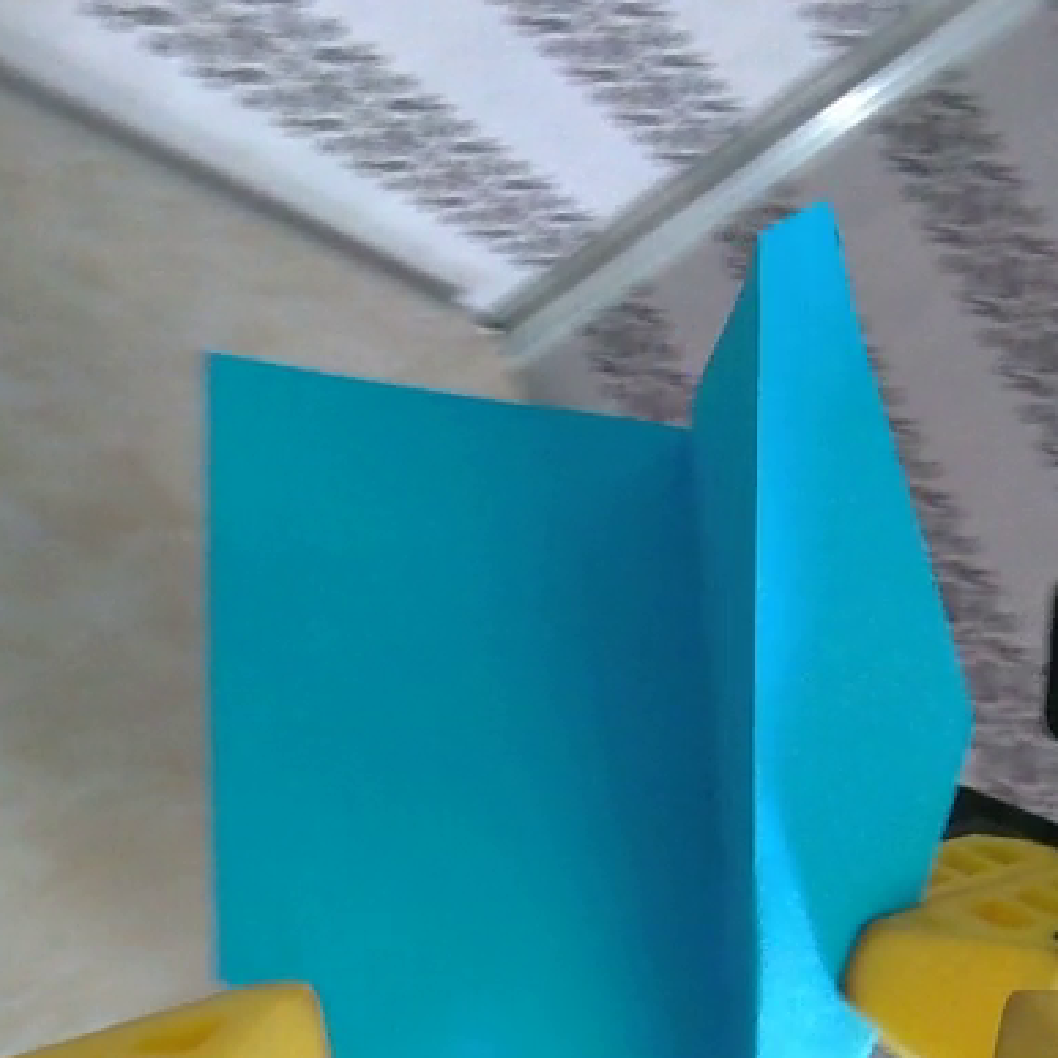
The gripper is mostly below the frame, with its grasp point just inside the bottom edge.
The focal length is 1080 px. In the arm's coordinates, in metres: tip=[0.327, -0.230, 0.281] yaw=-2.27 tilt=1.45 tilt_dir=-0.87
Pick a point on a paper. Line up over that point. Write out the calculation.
Paper: pixel (482, 859)
Spot straight below the gripper: left of the image
Offset right in the image ≈ 0.029 m
Offset up in the image ≈ 0.070 m
Image right, in the arm's axes = (cos(yaw), sin(yaw)) = (cos(-2.27), sin(-2.27)) = (-0.644, -0.765)
Image up, in the arm's axes = (-sin(yaw), cos(yaw)) = (0.765, -0.644)
Move = offset right × image right + offset up × image up = 0.029 × (-0.644, -0.765) + 0.070 × (0.765, -0.644) = (0.035, -0.067) m
Target = tip + move = (0.327, -0.230) + (0.035, -0.067) = (0.362, -0.297) m
Length of the move = √(0.035² + (-0.067)²) = 0.076 m
Lined up already (within 0.02 m)? 0.076 ≥ 0.02, so no
